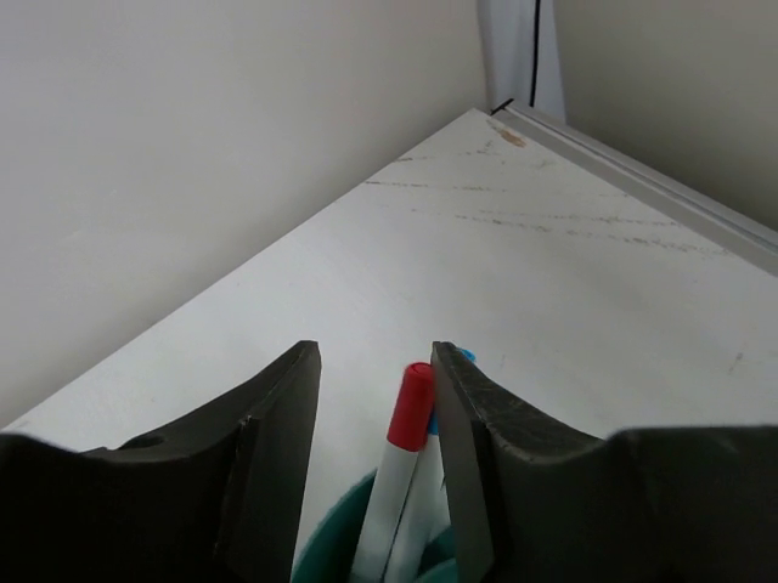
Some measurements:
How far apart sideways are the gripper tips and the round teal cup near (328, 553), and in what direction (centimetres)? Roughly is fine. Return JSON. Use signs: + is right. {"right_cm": -2}
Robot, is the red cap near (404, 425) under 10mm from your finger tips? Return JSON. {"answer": false}
